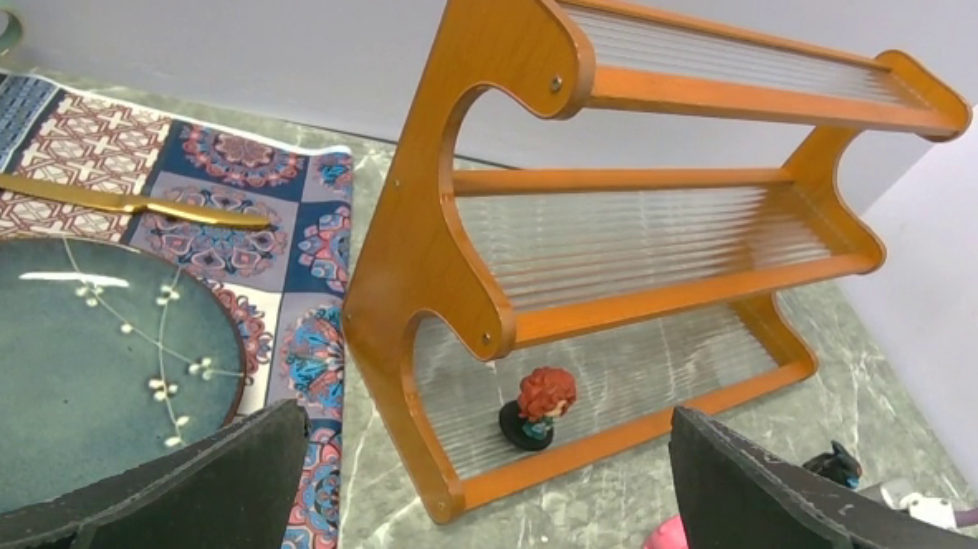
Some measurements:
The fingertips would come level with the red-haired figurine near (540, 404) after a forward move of 186mm.
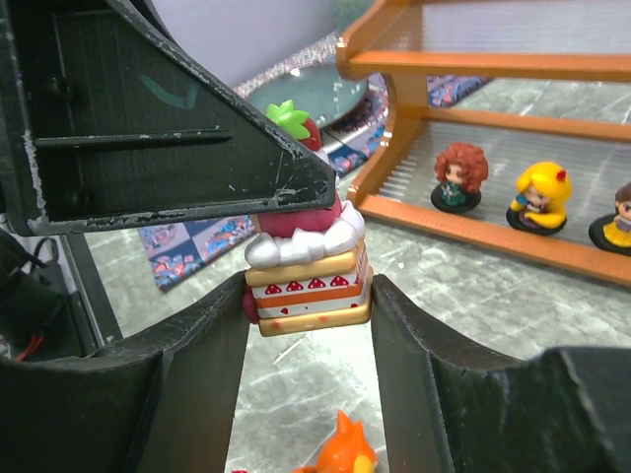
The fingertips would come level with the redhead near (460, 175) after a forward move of 178mm.
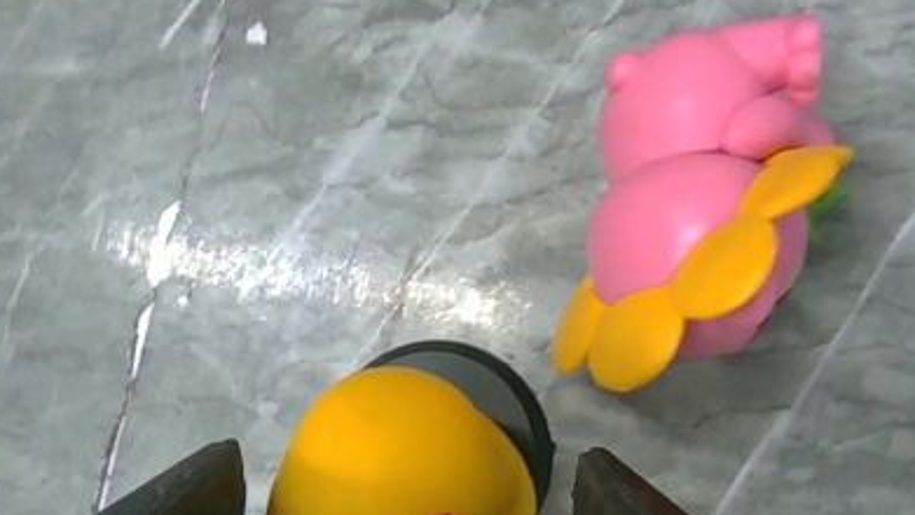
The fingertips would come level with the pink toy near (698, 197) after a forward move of 27mm.
